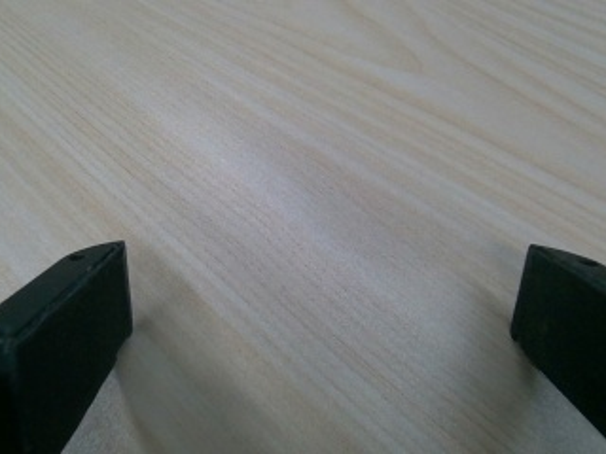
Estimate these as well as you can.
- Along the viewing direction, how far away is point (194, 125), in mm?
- 126 mm
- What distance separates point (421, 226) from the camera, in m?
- 0.113 m
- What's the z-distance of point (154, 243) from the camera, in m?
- 0.107 m
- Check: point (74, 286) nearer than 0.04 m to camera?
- no
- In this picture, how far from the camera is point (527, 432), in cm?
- 9.1 cm
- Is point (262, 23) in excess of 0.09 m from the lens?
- yes
